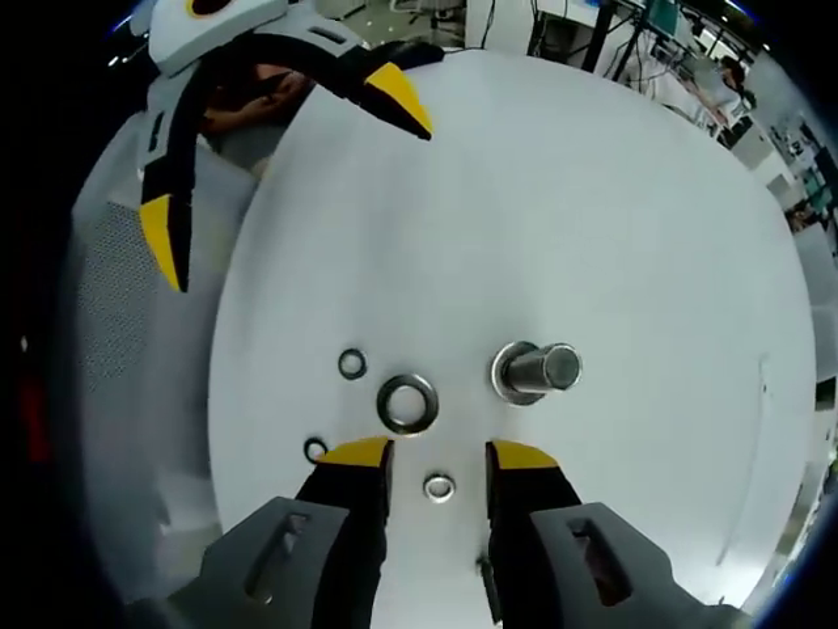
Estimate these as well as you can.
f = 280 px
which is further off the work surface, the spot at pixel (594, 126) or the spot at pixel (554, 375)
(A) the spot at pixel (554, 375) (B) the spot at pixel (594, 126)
(A) the spot at pixel (554, 375)

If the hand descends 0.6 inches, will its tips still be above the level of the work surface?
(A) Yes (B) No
(A) Yes

